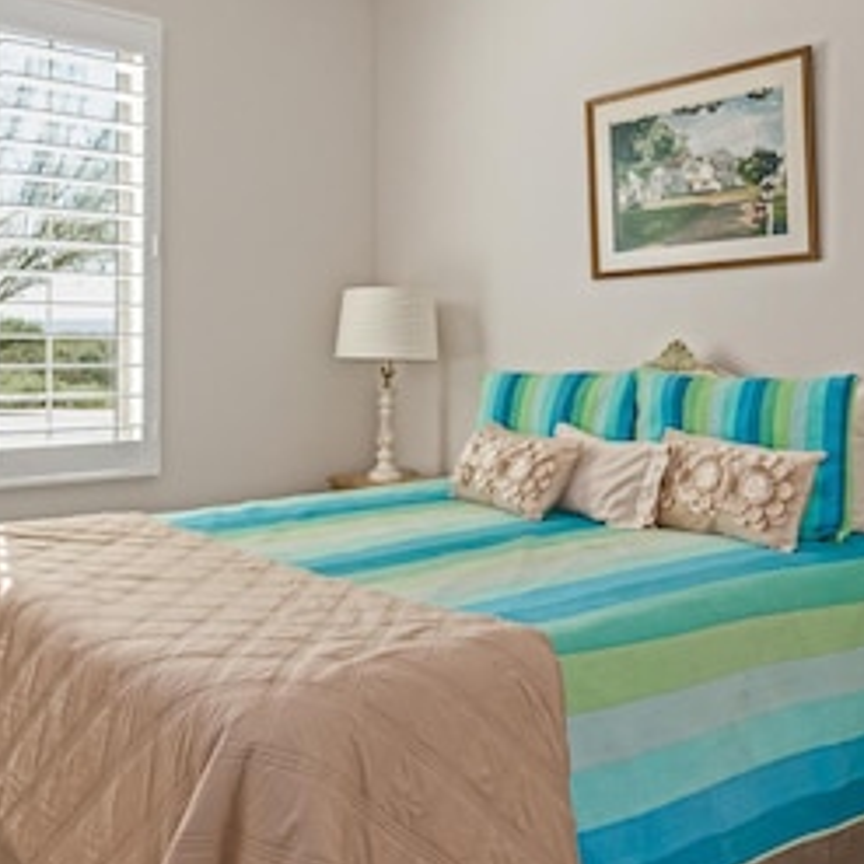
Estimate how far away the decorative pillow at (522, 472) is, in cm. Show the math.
Endpoints: (461, 451), (568, 485)
Actual size ≈ 32.0 cm
Apparent size = sqrt((568 - 461)^2 + (485 - 451)^2) = 112 px
Focal length ≈ 1080 px
Depth = focal length * actual size / apparent size = 1080 * 32.0 / 112 = 308.6 cm
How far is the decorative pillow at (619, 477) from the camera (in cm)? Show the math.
Endpoints: (561, 426), (652, 526)
Actual size ≈ 36.6 cm
Apparent size = sqrt((652 - 561)^2 + (526 - 426)^2) = 135 px
Depth = focal length * actual size / apparent size = 1080 * 36.6 / 135 = 292.8 cm
